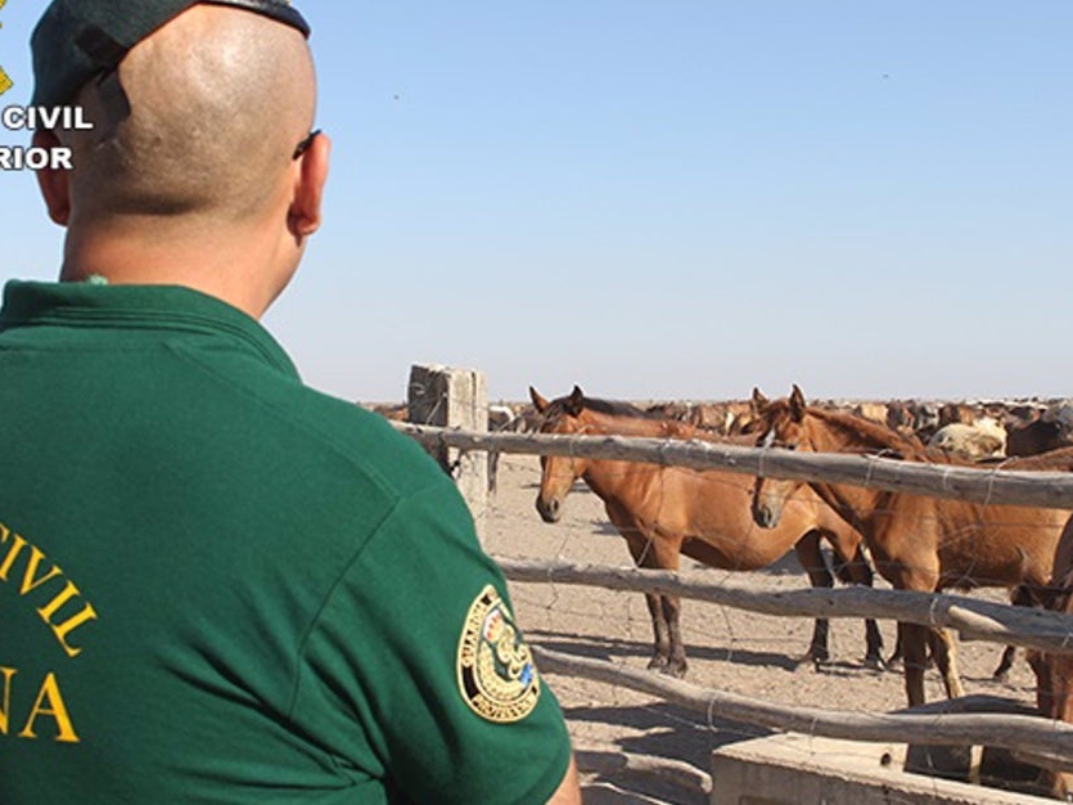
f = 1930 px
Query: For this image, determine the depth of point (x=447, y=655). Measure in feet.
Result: 4.3
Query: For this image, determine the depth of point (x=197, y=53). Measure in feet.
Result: 4.7
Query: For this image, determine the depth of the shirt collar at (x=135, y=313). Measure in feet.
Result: 4.6
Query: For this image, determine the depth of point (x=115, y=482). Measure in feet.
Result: 4.3
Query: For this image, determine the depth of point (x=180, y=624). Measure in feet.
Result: 4.3
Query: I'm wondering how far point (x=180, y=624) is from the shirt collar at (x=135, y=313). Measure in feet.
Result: 0.8
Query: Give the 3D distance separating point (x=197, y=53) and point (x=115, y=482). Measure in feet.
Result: 1.1
